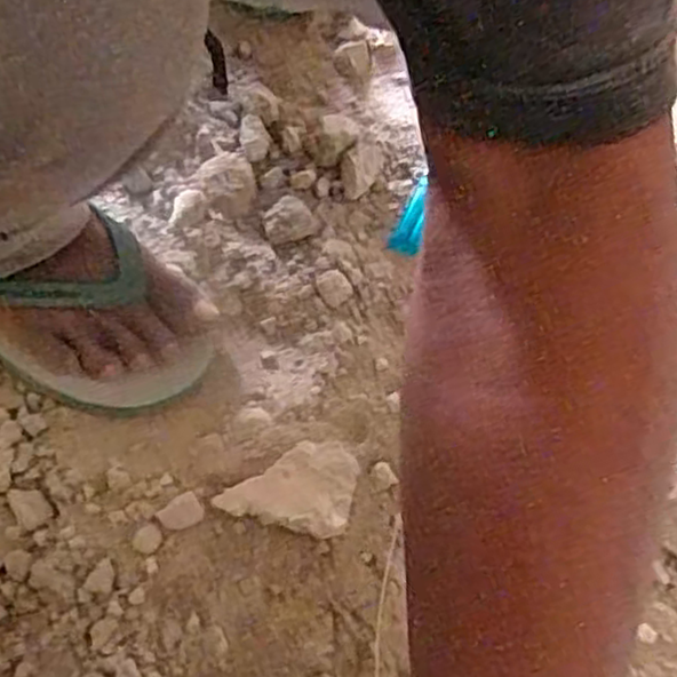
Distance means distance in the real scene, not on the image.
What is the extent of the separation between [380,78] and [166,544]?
40.8 cm

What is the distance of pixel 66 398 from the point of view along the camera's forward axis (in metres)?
0.516

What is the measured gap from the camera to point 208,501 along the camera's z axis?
484 millimetres

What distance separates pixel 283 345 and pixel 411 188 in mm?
168

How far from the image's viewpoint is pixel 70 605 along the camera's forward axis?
0.464 meters

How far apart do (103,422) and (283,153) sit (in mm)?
242

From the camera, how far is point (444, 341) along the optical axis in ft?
0.800

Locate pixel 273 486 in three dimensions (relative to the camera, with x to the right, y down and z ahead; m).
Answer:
(-0.038, 0.087, 0.483)

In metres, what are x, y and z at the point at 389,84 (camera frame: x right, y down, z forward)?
(0.042, -0.208, 0.670)

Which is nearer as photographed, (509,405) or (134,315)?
(509,405)

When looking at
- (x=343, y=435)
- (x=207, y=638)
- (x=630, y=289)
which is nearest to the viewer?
(x=630, y=289)

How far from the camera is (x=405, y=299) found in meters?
0.556

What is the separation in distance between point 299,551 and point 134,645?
102 millimetres

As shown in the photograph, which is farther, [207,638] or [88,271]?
[88,271]

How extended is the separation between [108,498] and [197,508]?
54 millimetres

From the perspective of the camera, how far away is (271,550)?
477 mm

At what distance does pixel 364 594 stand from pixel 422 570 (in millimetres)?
238

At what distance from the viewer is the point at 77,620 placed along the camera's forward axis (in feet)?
1.511

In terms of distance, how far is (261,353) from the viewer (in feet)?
1.803

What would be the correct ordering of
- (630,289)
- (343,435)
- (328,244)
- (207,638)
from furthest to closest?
1. (328,244)
2. (343,435)
3. (207,638)
4. (630,289)

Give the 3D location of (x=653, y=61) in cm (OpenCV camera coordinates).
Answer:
(8.3, -7.3, 21.4)

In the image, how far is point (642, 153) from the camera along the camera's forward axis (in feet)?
0.726

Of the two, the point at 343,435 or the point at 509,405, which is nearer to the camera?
the point at 509,405
